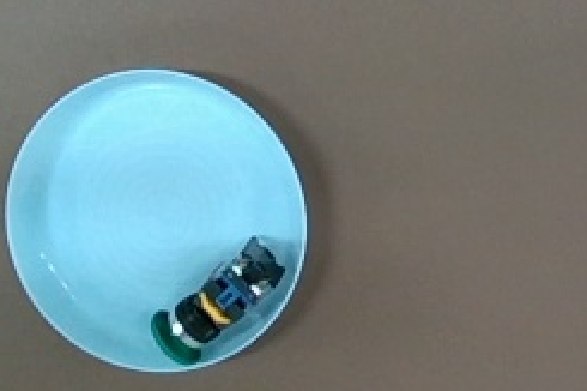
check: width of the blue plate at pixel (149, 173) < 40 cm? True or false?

True.

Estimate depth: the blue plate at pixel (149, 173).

The depth is 57 cm.

